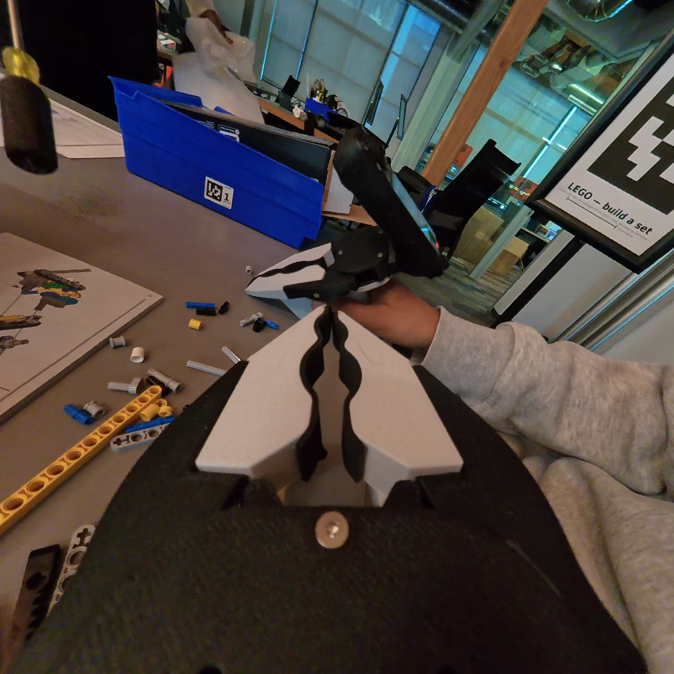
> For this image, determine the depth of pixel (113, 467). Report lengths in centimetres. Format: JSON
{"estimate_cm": 14.6}
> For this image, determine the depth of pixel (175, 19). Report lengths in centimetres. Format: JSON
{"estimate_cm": 240.1}
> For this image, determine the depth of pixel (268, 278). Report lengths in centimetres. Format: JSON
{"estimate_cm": 28.0}
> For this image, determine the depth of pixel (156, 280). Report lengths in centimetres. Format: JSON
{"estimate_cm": 26.1}
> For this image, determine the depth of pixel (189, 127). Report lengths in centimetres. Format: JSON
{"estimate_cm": 35.4}
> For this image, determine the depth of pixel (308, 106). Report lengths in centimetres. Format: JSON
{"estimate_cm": 206.0}
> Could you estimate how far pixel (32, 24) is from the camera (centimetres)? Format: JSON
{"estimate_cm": 61.2}
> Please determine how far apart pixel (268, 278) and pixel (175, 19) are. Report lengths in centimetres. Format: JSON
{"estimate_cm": 362.7}
